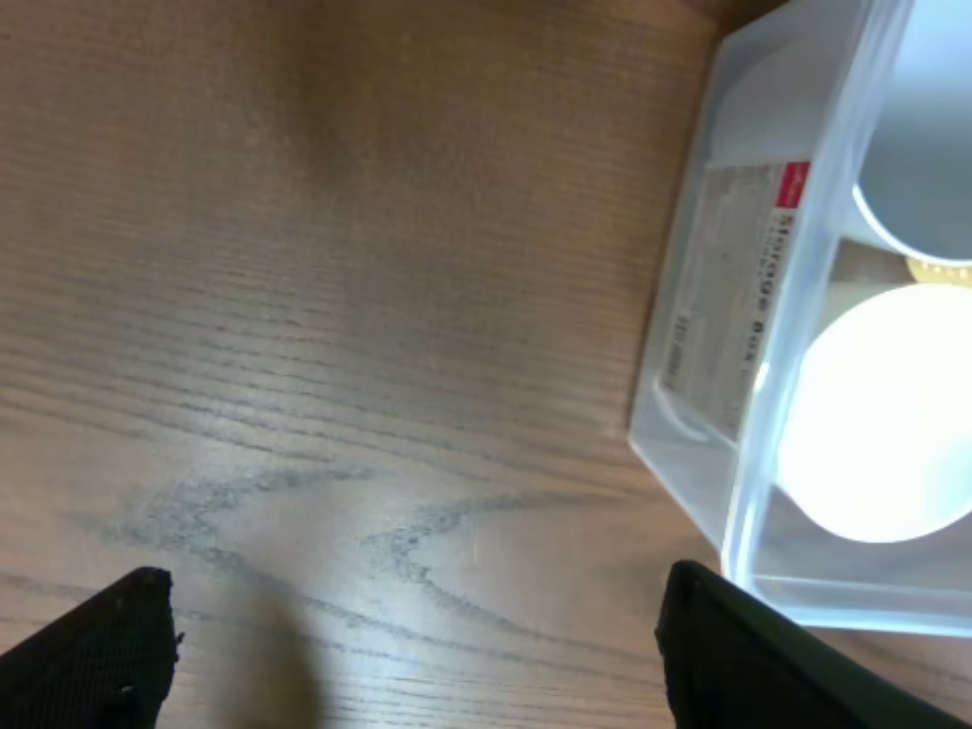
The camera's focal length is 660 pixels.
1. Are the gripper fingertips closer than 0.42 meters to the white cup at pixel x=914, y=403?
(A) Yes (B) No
A
